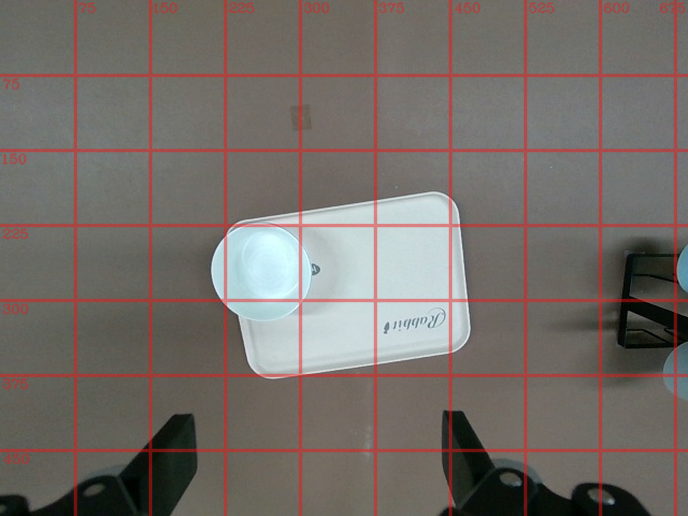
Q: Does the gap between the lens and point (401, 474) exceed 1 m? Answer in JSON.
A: {"result": false}
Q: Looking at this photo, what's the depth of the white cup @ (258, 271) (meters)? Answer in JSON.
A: {"result_m": 0.539}
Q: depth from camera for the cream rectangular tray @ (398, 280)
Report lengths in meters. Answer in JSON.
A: {"result_m": 0.558}
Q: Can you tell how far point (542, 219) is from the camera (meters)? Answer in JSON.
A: {"result_m": 0.548}
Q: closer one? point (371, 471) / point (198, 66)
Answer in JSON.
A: {"result": "point (198, 66)"}
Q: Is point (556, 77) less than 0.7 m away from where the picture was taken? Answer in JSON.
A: {"result": true}
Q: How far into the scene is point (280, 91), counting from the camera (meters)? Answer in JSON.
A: {"result_m": 0.518}
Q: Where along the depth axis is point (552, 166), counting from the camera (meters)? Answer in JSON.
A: {"result_m": 0.536}
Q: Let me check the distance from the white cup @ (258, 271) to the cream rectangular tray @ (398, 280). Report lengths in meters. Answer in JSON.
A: {"result_m": 0.184}
